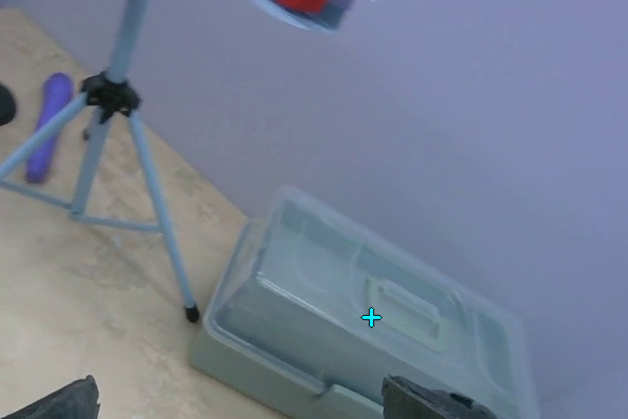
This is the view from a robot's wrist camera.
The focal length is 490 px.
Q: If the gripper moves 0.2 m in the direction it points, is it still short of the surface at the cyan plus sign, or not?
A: yes
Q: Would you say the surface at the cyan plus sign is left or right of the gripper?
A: right
